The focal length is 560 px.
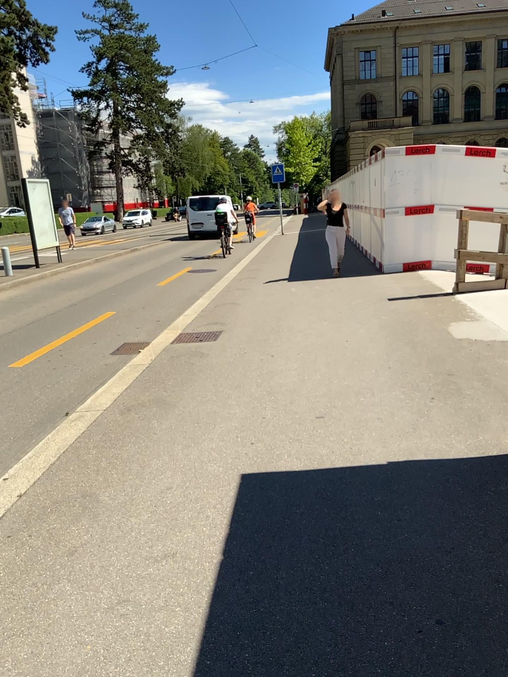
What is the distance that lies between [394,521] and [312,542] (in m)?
0.39

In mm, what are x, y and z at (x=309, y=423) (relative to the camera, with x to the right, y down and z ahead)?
(354, 562, 3662)

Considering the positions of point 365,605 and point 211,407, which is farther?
point 211,407

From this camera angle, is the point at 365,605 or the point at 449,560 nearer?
the point at 365,605

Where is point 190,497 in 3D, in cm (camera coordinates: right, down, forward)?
(-33, 81, 285)

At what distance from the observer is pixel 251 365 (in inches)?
195

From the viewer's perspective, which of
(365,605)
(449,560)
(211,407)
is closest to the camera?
(365,605)

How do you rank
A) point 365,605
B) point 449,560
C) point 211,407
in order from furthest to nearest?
point 211,407, point 449,560, point 365,605

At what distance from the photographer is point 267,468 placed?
10.2 ft

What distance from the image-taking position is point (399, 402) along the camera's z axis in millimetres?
3871

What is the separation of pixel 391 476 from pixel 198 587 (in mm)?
1190

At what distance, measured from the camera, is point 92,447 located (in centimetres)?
355

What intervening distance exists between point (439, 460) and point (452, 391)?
3.47 feet

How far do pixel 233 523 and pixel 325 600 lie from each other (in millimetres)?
646

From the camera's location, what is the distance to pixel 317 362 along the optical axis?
4.91 meters

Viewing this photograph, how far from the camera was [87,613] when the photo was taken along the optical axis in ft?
6.87

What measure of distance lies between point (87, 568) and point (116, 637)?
454 mm

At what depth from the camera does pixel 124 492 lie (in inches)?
117

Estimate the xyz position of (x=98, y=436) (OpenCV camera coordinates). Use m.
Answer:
(-1.03, 0.65, 3.70)

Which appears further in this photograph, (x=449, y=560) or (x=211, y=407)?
(x=211, y=407)

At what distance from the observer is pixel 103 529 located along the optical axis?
2639mm

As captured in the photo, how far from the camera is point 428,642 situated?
183cm

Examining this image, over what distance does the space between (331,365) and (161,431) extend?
171cm
